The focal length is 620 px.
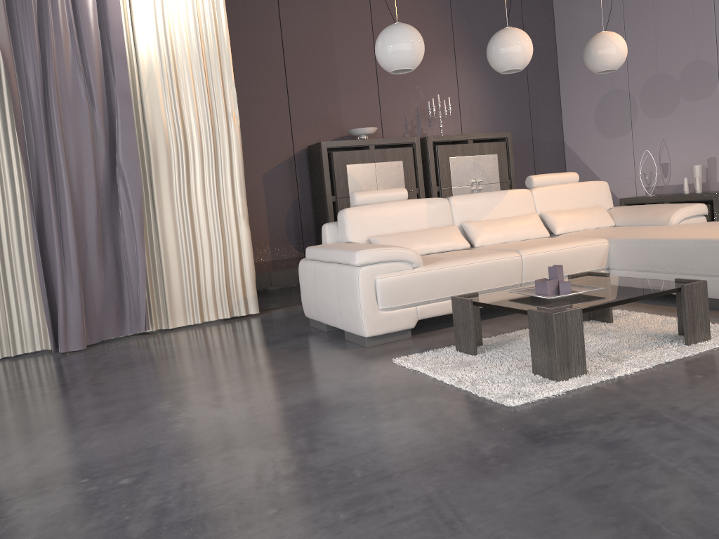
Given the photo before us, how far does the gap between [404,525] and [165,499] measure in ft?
2.34

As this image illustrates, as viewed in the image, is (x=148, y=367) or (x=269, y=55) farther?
(x=269, y=55)

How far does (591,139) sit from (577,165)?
0.38 metres

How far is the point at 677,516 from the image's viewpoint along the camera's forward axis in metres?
1.42

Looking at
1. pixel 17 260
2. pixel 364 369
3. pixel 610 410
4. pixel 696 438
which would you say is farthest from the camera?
pixel 17 260

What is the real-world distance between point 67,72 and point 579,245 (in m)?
3.47

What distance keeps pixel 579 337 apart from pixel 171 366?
2.11 metres

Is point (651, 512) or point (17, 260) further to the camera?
point (17, 260)

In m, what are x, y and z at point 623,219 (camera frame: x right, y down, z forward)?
(1.99, -0.15, 4.69)

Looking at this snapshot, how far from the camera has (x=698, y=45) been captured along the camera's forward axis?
588 cm

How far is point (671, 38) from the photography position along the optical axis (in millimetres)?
6122

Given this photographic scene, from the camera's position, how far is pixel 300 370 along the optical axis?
3010 millimetres

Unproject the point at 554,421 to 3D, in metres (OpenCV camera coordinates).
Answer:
(0.64, 0.60, 2.06)

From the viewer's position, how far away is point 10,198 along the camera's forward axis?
4022 mm

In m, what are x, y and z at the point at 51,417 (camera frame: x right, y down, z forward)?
(-1.32, 0.76, 2.66)

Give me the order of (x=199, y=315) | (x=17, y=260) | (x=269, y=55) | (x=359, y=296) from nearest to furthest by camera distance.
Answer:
(x=359, y=296), (x=17, y=260), (x=199, y=315), (x=269, y=55)

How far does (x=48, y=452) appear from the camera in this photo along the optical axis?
2.24m

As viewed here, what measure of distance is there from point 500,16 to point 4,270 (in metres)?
5.71

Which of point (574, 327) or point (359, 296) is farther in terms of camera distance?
point (359, 296)

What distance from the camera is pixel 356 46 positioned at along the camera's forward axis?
6.36 metres

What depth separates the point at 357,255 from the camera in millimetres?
3294

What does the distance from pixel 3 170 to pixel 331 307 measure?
232 centimetres

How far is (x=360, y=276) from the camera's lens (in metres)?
3.30
